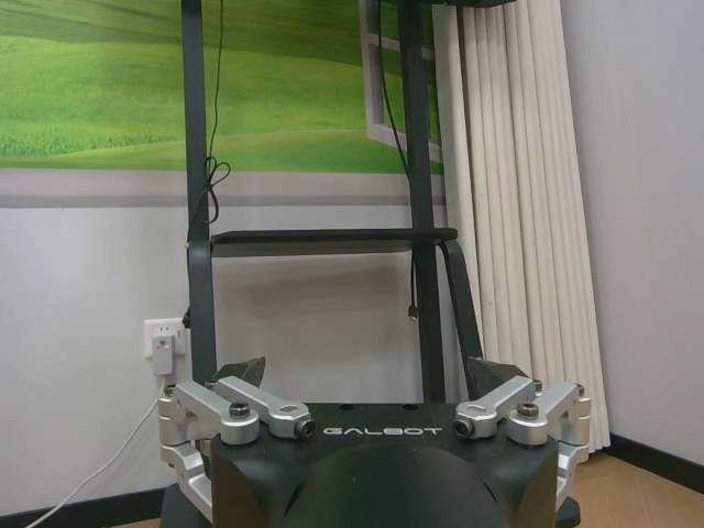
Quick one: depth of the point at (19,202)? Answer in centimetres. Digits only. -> 90.6
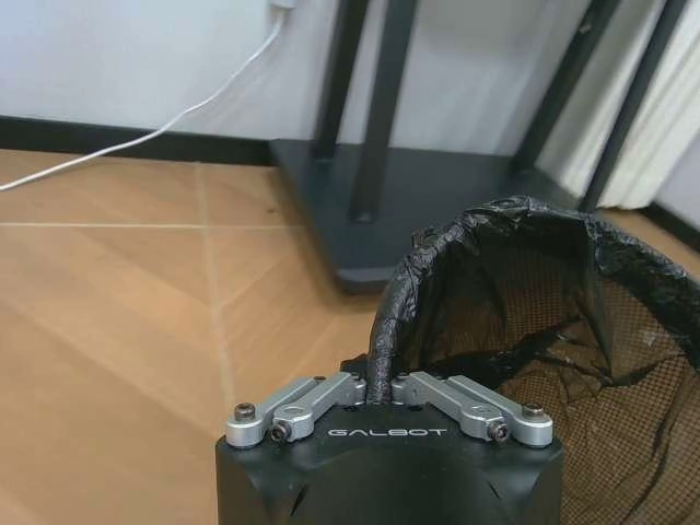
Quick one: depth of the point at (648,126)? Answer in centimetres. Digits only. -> 103.0
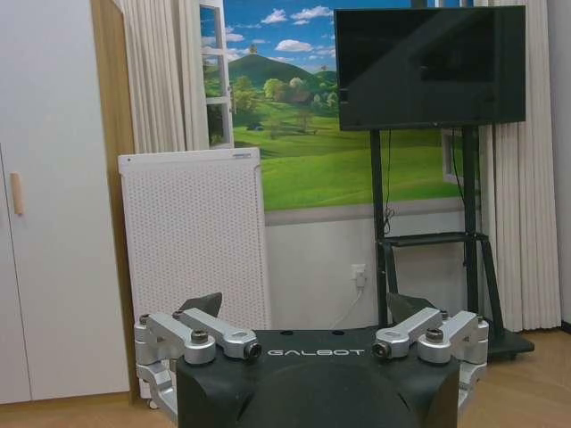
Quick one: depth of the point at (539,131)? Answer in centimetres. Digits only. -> 184.6
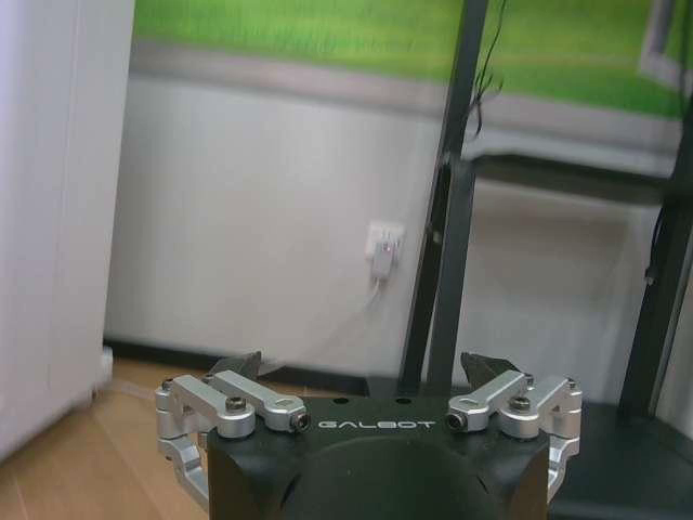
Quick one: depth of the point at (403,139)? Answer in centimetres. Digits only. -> 99.2
